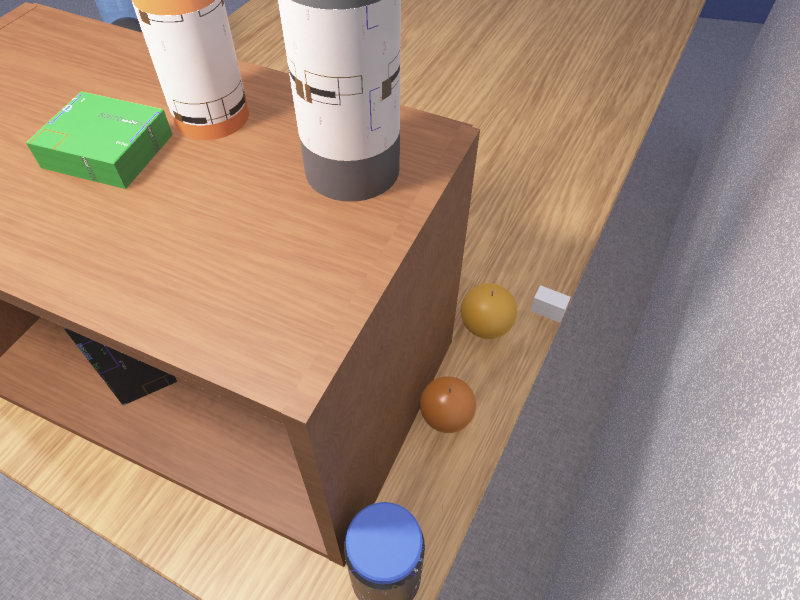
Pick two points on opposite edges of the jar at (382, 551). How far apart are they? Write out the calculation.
Physical size: about 6.7 cm
Edges: (344, 551), (424, 551)
Size in pixels = 424 - 344 = 80 px
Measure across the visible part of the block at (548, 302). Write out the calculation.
Physical size: about 4.2 cm
Edges: (534, 297), (565, 309)
Size in pixels = sqrt((565 - 534)^2 + (309 - 297)^2) = 33 px
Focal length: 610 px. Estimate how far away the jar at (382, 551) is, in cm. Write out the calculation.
Depth = focal length * physical size / size in pixels = 610 * 6.7 / 80 = 51.1 cm
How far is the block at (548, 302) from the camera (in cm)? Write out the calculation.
Depth = focal length * physical size / size in pixels = 610 * 4.2 / 33 = 77.6 cm
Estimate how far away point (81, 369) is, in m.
0.740
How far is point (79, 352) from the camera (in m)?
0.755
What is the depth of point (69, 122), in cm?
48.2
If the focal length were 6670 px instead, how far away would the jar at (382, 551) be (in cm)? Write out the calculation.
Depth = focal length * physical size / size in pixels = 6670 * 6.7 / 80 = 558.6 cm
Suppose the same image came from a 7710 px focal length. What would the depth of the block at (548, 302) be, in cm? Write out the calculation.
Depth = focal length * physical size / size in pixels = 7710 * 4.2 / 33 = 981.3 cm
